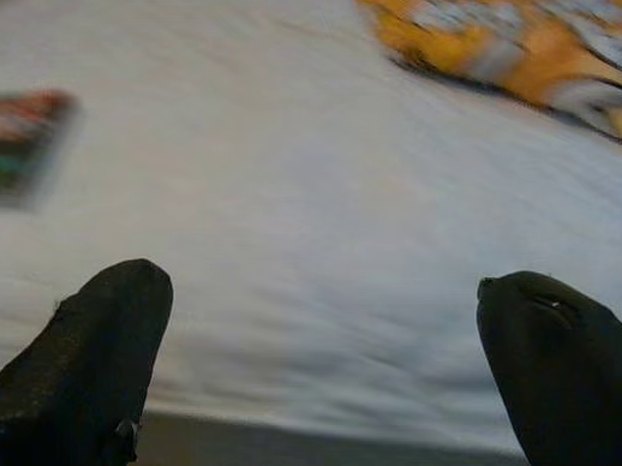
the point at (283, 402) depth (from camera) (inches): 15.3
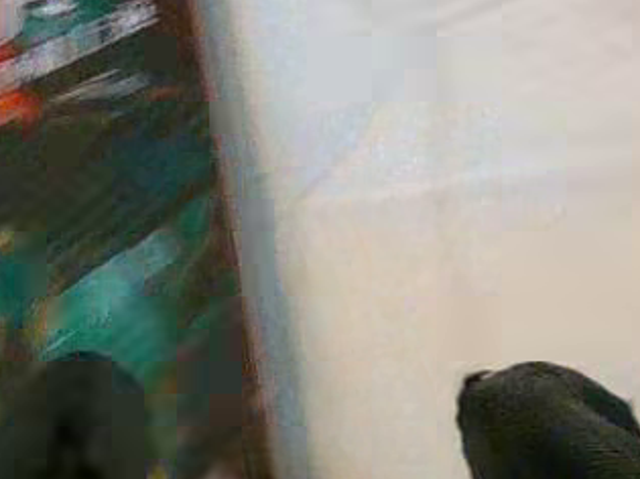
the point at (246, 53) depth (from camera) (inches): 7.8
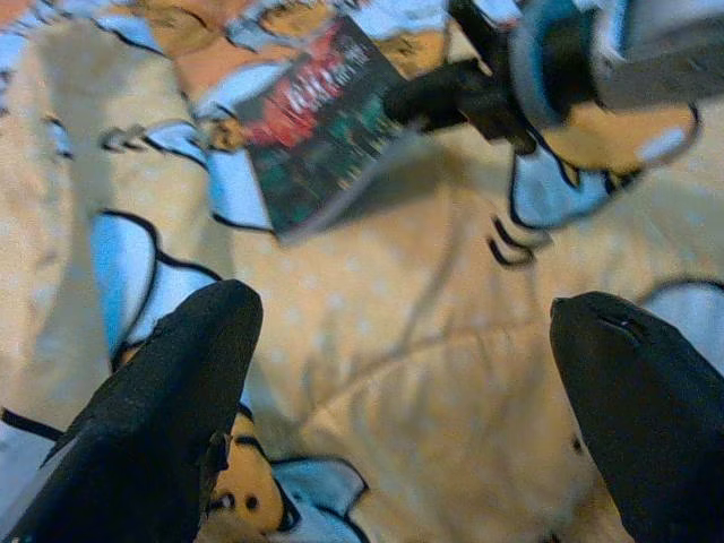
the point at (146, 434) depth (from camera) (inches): 2.3
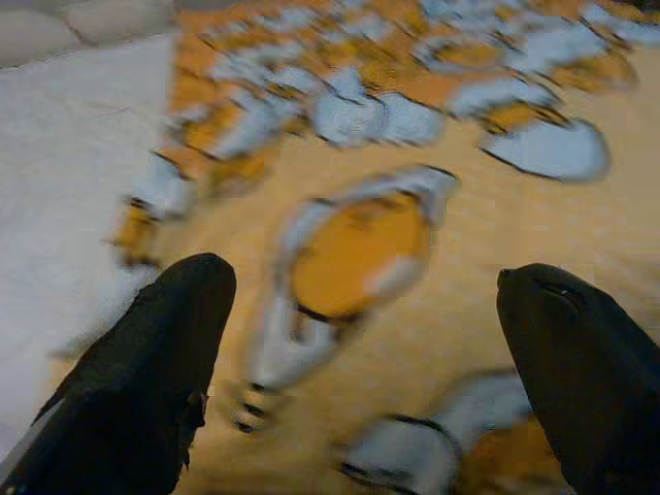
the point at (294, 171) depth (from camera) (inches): 19.0
